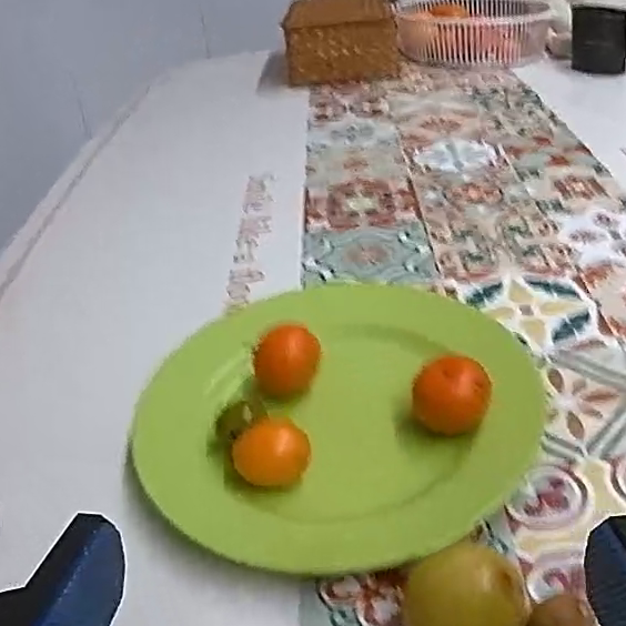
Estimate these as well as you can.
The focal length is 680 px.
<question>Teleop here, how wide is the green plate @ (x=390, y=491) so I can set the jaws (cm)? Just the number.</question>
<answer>21.7</answer>
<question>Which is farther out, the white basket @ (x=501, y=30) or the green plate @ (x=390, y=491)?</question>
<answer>white basket</answer>
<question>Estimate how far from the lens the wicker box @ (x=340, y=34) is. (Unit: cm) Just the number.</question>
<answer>87.6</answer>
